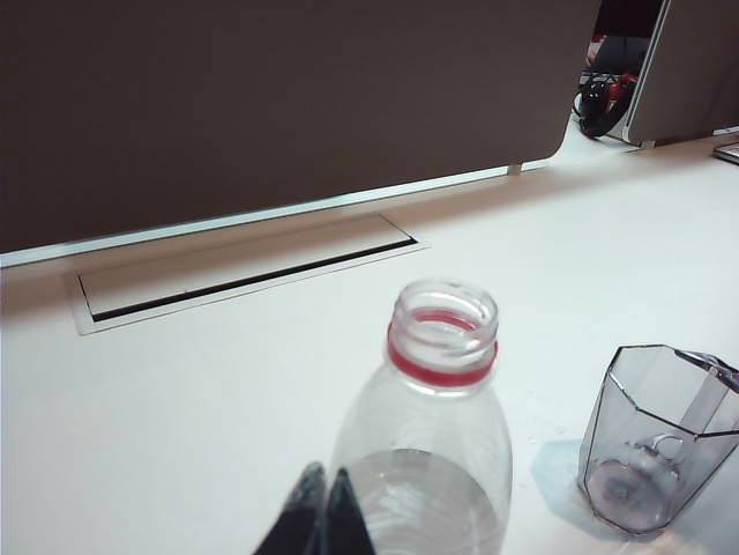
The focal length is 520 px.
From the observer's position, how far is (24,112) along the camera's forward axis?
0.469m

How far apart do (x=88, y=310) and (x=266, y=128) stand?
272 millimetres

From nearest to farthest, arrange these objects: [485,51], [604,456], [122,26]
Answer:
[604,456], [122,26], [485,51]

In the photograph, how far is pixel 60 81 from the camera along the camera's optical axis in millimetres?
471

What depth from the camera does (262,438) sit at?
0.381 meters

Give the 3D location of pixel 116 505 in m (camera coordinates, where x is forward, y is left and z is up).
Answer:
(0.327, 0.164, -0.141)

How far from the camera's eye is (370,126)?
68.3cm

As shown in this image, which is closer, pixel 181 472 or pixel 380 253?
pixel 181 472

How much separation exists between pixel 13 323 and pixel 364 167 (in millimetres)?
436

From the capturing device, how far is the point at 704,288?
62.4 cm

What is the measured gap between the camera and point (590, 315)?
55.8 centimetres

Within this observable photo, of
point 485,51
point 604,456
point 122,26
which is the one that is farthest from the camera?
point 485,51

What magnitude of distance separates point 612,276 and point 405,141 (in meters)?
0.323

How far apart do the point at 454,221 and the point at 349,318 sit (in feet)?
0.931

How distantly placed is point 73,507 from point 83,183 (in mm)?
333

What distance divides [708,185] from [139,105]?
0.933 m

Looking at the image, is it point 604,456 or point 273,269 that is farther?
point 273,269

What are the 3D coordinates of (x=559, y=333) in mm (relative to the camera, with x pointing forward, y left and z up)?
(524, -180, -55)

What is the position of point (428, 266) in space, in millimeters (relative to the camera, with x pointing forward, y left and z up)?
(622, -59, 15)

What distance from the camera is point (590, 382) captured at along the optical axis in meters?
0.464

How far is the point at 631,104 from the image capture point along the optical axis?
100.8 cm

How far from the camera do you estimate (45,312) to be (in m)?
0.488

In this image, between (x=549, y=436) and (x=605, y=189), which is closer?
(x=549, y=436)
